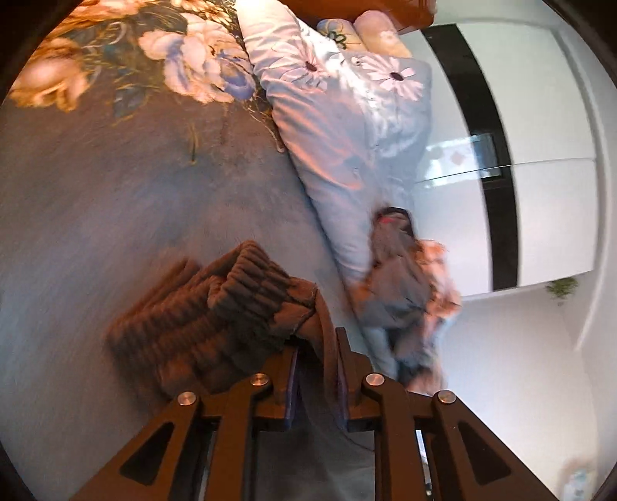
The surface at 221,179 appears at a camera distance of 0.21m.
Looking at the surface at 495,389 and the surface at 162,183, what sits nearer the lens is the surface at 162,183.
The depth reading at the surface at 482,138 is 2.67m.
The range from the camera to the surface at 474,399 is 1.78m.
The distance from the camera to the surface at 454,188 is 1.33m.
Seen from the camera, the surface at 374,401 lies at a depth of 0.07m.
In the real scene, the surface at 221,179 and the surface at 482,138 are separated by 4.35m, point to point.
